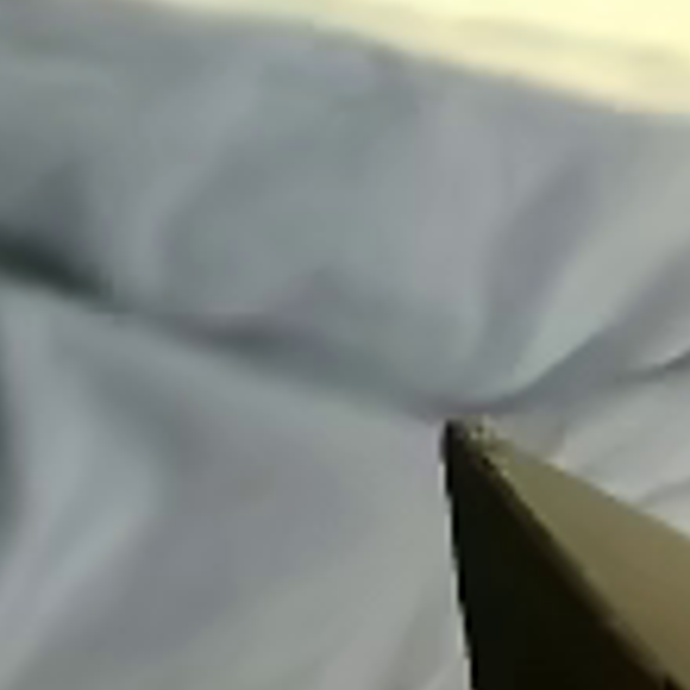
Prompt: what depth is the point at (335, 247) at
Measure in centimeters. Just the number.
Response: 28.8

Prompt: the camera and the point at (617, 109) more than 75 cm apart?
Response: nope

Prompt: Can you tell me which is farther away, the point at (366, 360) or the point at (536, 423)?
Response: point at (536, 423)

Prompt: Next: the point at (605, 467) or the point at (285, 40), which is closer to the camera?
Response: point at (285, 40)

